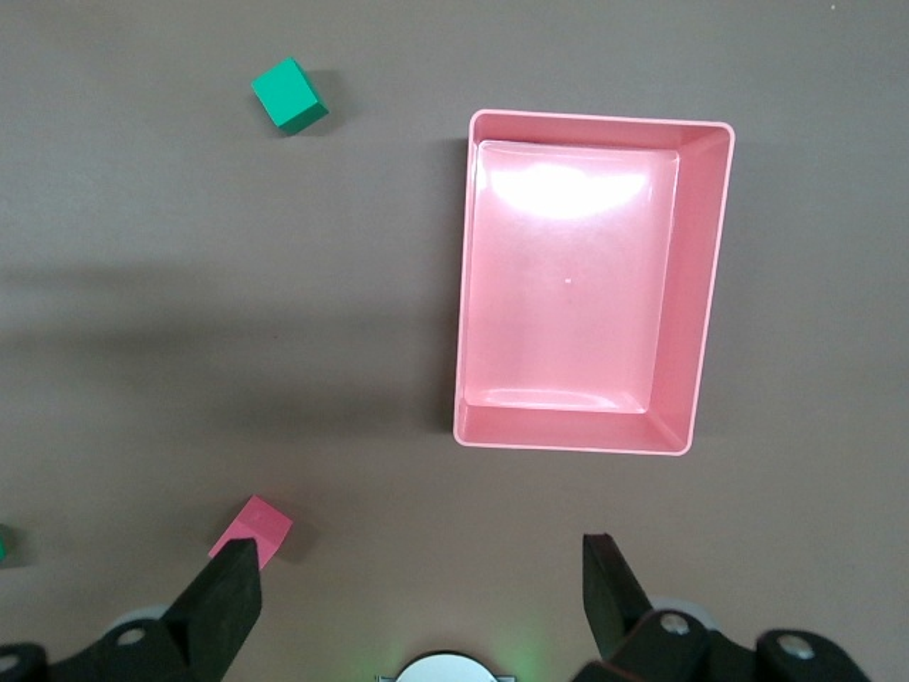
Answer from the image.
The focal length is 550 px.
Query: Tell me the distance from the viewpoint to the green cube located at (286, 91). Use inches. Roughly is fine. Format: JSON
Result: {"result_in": 21}
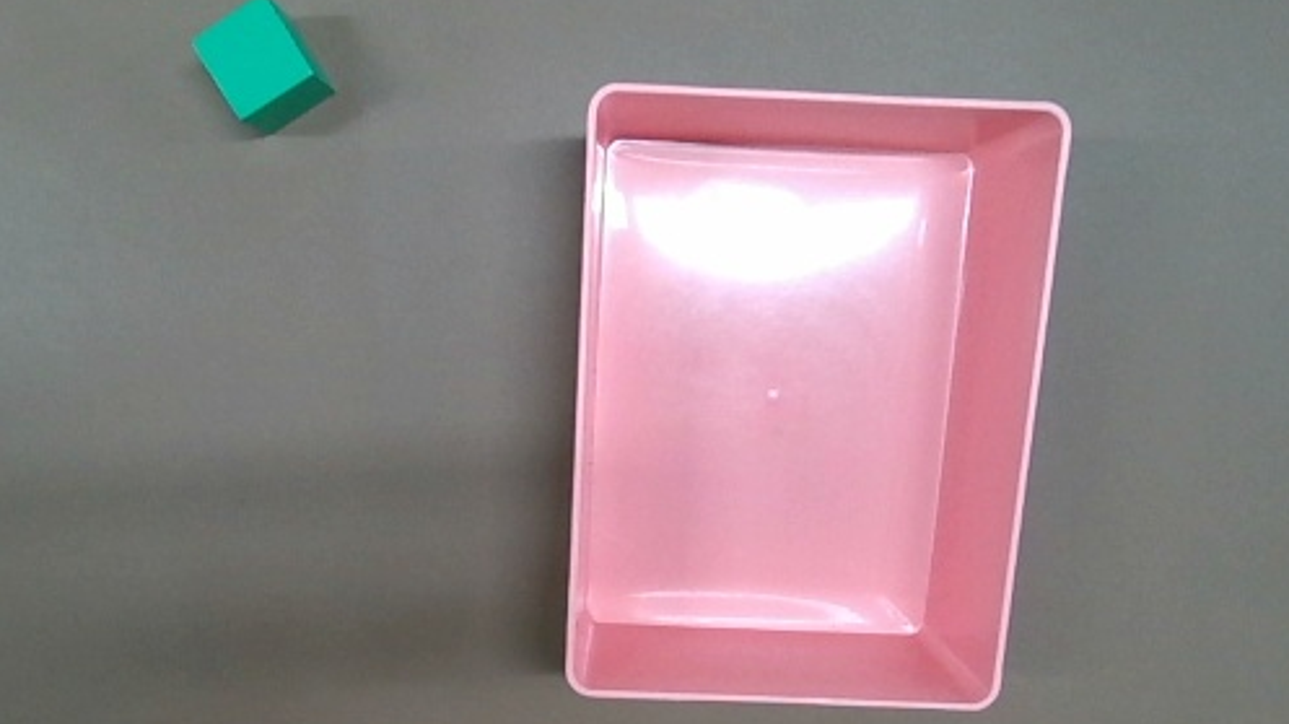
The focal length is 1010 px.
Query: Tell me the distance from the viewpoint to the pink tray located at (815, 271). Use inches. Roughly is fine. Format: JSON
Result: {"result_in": 24}
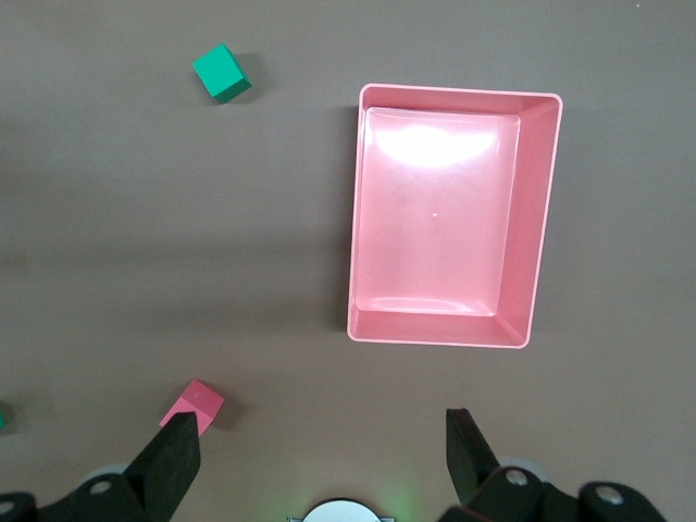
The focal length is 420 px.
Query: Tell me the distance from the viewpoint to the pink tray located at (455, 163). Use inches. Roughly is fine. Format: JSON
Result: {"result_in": 24}
